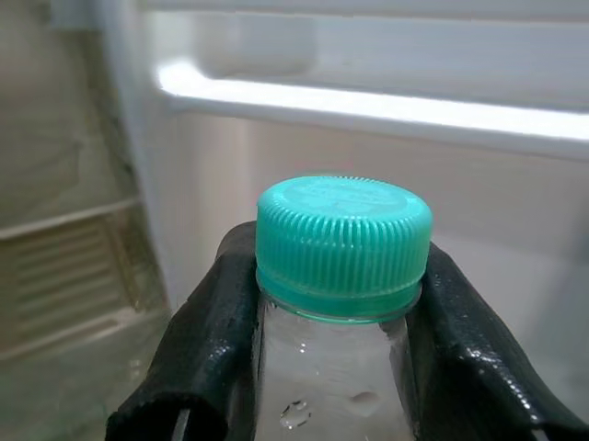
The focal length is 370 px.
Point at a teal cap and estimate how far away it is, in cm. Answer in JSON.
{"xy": [342, 238], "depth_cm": 5.7}
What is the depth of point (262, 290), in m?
0.068
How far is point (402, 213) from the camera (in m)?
0.064
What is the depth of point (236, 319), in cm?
6.0
